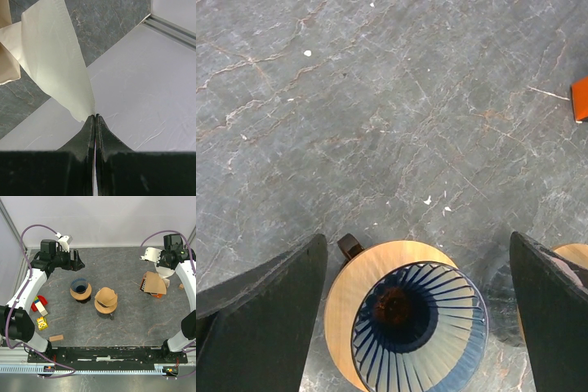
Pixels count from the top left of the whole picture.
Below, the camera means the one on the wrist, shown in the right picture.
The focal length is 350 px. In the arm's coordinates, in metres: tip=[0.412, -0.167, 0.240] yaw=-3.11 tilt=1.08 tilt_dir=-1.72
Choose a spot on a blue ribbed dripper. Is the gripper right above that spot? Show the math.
Blue ribbed dripper: at (421, 328)
Spot straight below the gripper: (365, 248)
Error right in the image ≈ 0.048 m
Error up in the image ≈ -0.065 m
Image right, in the arm's axes = (cos(yaw), sin(yaw)) = (cos(-3.11), sin(-3.11)) = (-1.000, -0.032)
Image up, in the arm's axes = (-sin(yaw), cos(yaw)) = (0.032, -1.000)
Move = error right × image right + error up × image up = 0.048 × (-1.000, -0.032) + (-0.065) × (0.032, -1.000) = (-0.050, 0.063) m
Goal = tip + move = (0.412, -0.167) + (-0.050, 0.063) = (0.362, -0.104) m
Distance to move = √((-0.050)² + 0.063²) = 0.080 m
Lined up (within 0.02 m)? 0.080 ≥ 0.02, so no
